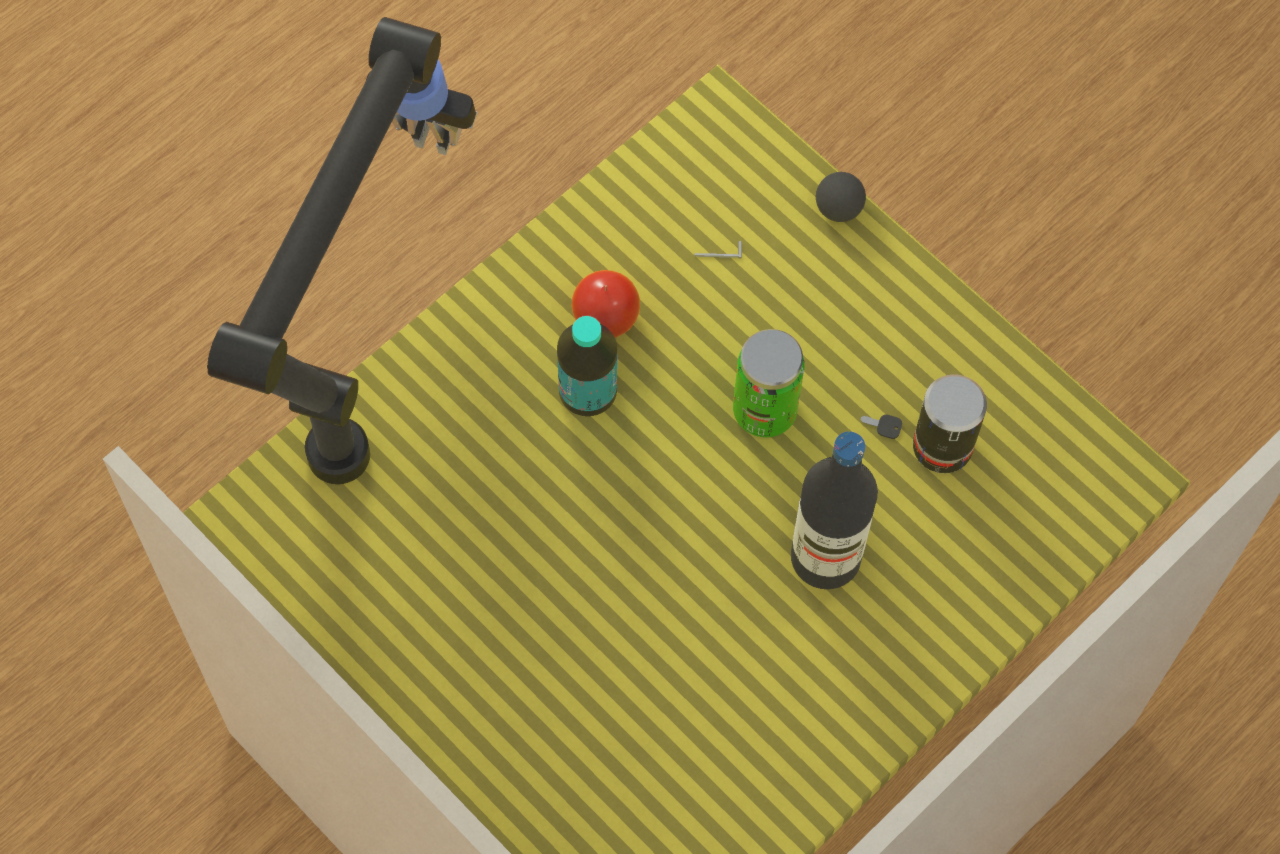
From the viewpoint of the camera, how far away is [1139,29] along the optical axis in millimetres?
3890

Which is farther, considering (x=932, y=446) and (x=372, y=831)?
(x=372, y=831)

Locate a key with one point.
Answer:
[885,425]

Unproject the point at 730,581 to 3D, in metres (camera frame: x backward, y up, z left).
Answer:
(-2.763, -0.165, -0.097)

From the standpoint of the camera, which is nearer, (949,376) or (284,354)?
(284,354)

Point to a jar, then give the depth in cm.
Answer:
[768, 383], 270.5 cm

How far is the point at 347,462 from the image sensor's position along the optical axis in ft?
9.107

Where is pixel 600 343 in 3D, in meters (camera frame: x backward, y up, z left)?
(-2.727, 0.088, 0.042)

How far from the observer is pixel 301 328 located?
3.676 meters

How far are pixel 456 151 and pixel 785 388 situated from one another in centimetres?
120.9

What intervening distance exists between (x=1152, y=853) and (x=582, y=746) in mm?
1034

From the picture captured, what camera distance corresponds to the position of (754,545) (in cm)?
278.0

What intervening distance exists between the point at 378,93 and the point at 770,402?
0.553m

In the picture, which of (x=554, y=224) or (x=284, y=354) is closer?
(x=284, y=354)

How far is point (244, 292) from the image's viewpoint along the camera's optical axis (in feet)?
12.133

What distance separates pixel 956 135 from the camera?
381.3cm

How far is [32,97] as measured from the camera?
12.542 ft

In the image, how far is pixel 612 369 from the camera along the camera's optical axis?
2.761 metres

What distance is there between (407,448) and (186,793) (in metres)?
0.817
